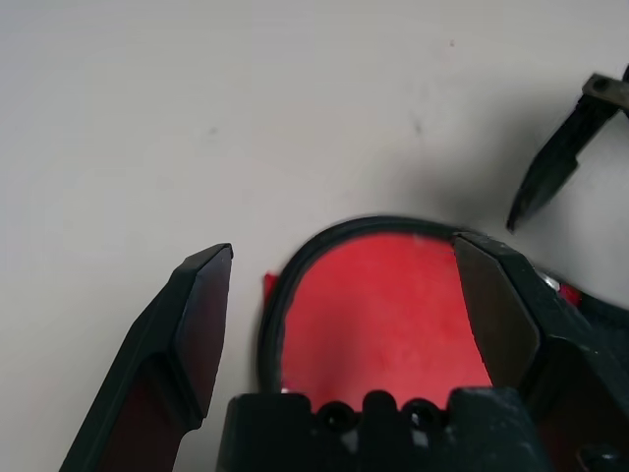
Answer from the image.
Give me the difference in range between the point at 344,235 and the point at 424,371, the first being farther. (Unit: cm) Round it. 4 cm
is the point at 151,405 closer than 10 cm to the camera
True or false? true
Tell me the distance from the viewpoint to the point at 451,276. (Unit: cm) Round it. 23 cm
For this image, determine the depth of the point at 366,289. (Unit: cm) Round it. 22 cm
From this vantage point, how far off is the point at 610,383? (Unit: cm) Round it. 6 cm
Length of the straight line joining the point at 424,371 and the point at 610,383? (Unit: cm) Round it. 14 cm
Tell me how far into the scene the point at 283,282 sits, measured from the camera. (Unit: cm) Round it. 21 cm
